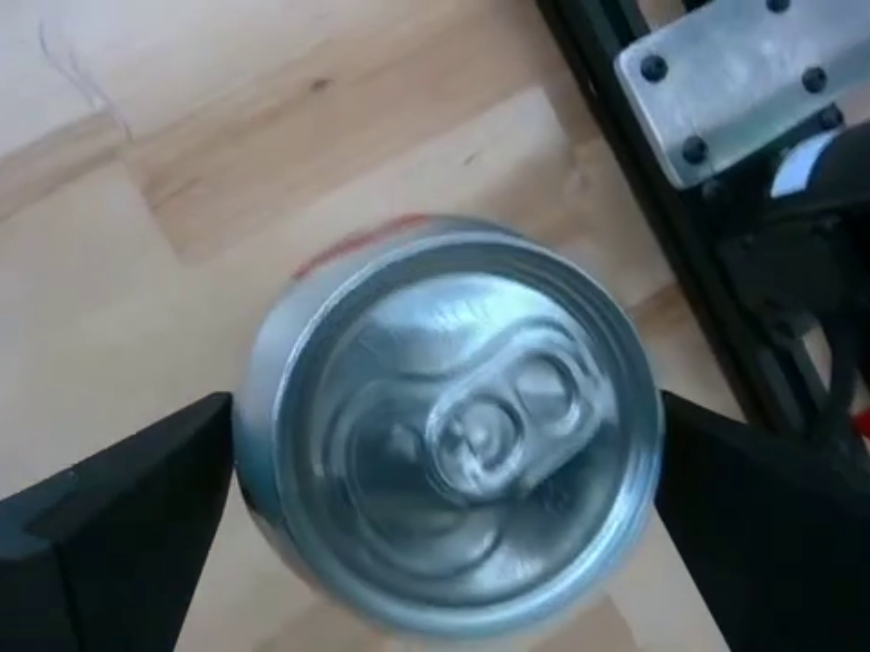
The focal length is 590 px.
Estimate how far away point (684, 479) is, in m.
0.092
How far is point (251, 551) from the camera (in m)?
0.198
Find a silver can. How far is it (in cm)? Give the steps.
Pixel: (446, 417)
Opposite edges: (346, 603), (555, 255)
Apparent size = √((555 - 346)² + (603 - 255)²) = 406 px
Physical size ≈ 6.0 cm
Distance from the camera = focal length × physical size / apparent size = 590 × 6.0 / 406 = 8.7 cm
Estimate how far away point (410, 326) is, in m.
0.088
